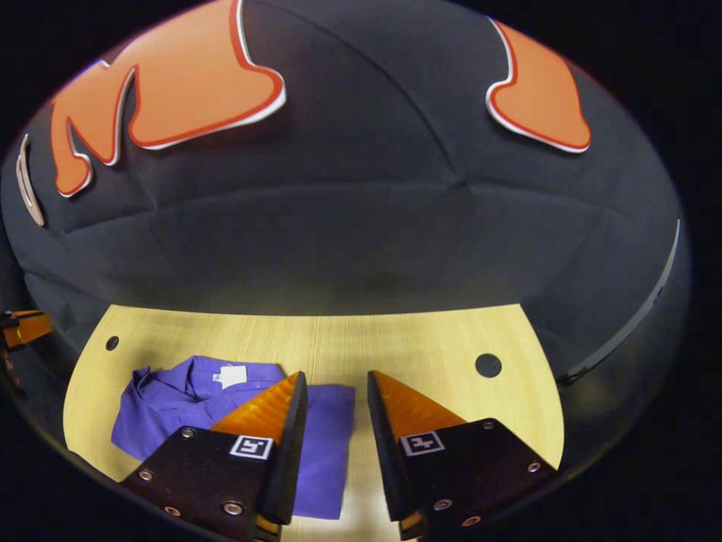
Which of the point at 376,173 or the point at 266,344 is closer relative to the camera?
the point at 376,173

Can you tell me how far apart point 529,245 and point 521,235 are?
31 mm

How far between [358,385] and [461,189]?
32.9 cm

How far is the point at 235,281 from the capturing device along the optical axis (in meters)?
0.322

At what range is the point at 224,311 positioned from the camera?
0.419 meters

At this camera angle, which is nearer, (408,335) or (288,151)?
(288,151)

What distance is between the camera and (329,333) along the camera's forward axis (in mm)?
416

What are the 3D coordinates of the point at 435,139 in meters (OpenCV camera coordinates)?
(0.064, -0.119, 0.162)

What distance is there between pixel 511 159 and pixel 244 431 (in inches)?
11.42

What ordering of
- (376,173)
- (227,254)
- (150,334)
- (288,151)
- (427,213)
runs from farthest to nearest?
(150,334) > (227,254) > (427,213) > (376,173) > (288,151)

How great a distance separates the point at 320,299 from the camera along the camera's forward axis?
1.233 feet

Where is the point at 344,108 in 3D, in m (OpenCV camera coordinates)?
(-0.007, -0.134, 0.138)

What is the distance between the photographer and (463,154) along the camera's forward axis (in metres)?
0.172

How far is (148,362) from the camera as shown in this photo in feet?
1.041

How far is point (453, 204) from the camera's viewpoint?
0.721 feet

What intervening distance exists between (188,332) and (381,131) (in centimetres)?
52.3

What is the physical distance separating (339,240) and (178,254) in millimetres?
222

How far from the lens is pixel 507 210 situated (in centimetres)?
22.3

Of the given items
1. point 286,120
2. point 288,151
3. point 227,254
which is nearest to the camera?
point 286,120

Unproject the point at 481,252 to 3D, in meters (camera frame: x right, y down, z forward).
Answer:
(0.157, -0.028, 0.284)

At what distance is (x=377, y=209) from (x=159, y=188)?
0.226 meters

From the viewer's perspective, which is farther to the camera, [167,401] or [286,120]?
[167,401]

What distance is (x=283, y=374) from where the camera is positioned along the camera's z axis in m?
0.343
